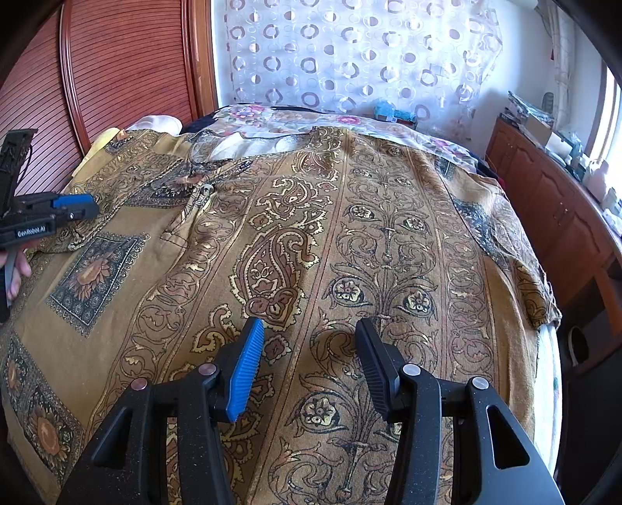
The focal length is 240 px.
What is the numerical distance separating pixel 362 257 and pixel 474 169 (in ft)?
3.555

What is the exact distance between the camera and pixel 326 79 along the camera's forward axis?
56.46 inches

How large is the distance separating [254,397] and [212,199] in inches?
6.13

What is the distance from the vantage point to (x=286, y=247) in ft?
0.522

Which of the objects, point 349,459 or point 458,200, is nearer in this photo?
point 349,459

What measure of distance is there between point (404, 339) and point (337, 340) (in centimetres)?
3.7

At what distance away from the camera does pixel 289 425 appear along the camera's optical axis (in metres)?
0.090

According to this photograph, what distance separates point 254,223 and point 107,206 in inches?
7.43

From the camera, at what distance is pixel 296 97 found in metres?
1.605

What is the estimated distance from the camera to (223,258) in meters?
0.152

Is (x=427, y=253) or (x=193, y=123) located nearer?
(x=427, y=253)

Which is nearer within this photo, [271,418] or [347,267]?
[271,418]

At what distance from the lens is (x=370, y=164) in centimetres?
24.5

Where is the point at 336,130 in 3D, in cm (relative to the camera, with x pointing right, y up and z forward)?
(3.6, 17.8, 28.1)

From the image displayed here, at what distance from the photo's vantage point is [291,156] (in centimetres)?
24.3

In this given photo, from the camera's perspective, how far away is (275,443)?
84mm

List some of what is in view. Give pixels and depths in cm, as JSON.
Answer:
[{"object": "ochre paisley-printed shirt", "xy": [311, 241], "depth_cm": 16.3}]

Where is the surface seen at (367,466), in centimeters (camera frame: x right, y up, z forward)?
(2.6, -9.0, 7.6)
